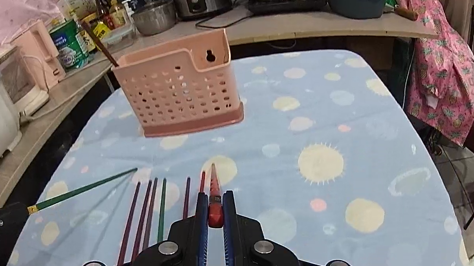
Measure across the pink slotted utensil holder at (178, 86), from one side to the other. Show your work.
Real size: about 16.1 cm
Edge pixels: (166, 41), (189, 132)
Size in pixels = sqrt((189 - 166)^2 + (132 - 41)^2) = 94 px
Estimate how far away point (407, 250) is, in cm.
17.6
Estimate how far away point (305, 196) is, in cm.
26.9
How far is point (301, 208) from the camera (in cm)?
25.9
